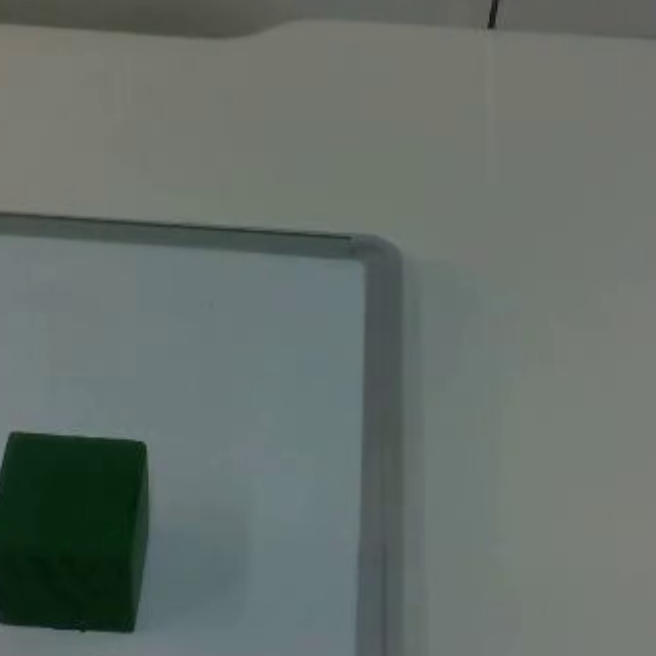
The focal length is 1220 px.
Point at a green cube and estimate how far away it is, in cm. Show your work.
Pixel: (69, 532)
Edges: (59, 629), (72, 435)
Size in the image = sqrt((72 - 59)^2 + (629 - 435)^2) = 194 px
Actual size: about 6.9 cm
Depth = focal length * actual size / size in the image = 1220 * 6.9 / 194 = 43.4 cm
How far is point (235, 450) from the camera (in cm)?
49.2
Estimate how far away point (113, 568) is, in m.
0.40
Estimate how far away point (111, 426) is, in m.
0.50
